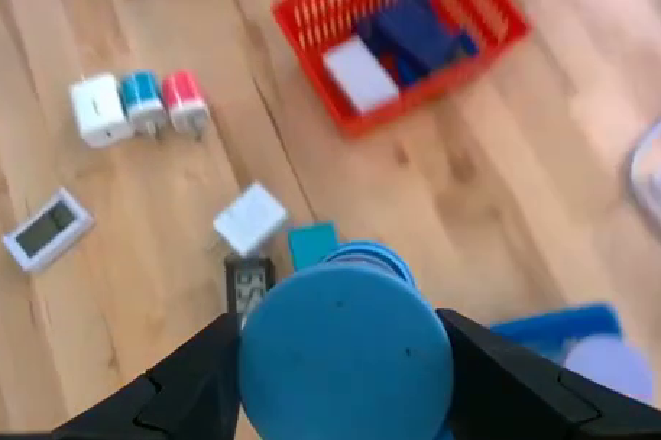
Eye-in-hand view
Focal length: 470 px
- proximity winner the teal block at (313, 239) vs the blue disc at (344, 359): The blue disc
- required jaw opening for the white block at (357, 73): 3.4 cm
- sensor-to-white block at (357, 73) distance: 36.5 cm
